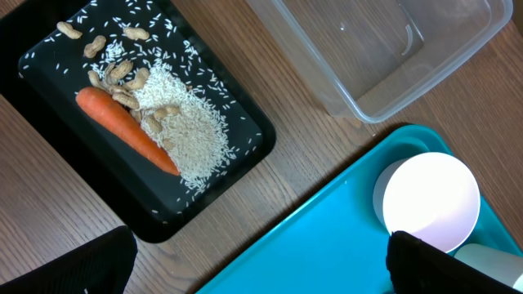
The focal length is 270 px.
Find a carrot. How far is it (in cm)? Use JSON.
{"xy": [102, 109], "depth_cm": 27.9}
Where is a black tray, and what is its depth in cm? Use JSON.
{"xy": [104, 160], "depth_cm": 30.6}
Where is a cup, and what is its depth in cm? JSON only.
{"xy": [426, 196], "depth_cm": 33.3}
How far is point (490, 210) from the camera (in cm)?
35.2
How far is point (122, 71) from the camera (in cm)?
29.5
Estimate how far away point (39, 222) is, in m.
0.30
